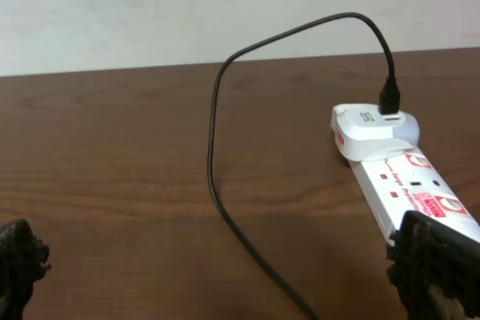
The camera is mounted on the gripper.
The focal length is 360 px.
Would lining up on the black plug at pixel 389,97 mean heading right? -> Yes
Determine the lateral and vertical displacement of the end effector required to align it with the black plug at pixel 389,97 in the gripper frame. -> Right: 16.4 cm; down: 4.7 cm.
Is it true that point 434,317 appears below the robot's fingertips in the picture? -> Yes.
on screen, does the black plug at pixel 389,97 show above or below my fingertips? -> Above.
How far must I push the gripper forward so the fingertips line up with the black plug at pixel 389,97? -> Approximately 23.4 cm.
